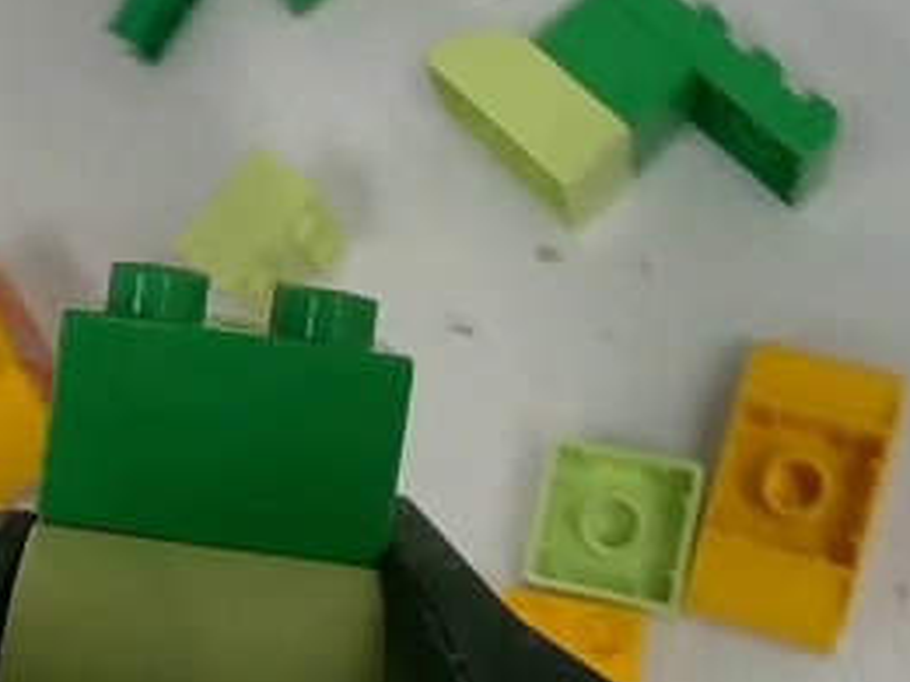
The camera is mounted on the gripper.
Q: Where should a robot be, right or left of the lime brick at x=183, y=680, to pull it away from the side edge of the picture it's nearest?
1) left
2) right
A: 2
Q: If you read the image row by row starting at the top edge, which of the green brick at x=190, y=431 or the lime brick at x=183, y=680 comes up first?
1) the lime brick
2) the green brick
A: 2
